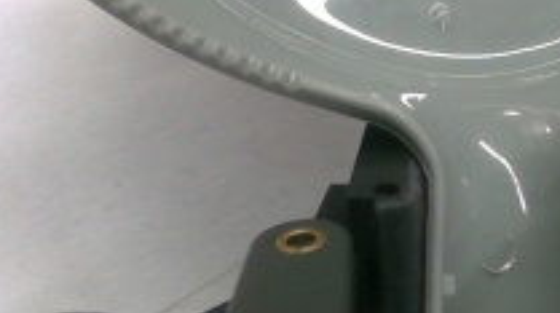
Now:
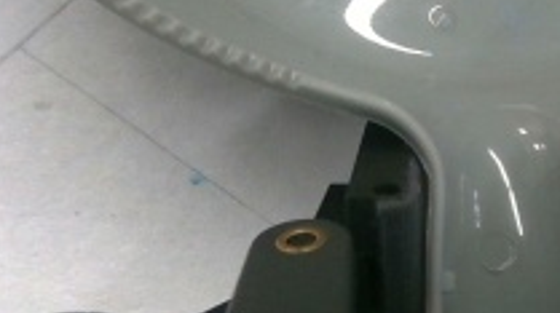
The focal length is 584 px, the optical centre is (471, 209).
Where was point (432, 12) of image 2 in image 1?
moved
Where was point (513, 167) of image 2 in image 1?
moved
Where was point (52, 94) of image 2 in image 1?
hidden
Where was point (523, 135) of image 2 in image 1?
moved
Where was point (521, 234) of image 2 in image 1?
moved
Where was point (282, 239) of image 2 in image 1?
on the gripper
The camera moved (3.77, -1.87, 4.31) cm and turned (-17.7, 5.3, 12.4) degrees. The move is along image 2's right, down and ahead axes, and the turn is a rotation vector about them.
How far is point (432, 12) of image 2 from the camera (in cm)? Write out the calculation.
Match in image 1: it moved, so can't triangulate
Depth by eye ≈ 11.0 cm
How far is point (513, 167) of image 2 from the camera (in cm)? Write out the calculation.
Match in image 1: it moved, so can't triangulate
Depth by eye ≈ 9.4 cm
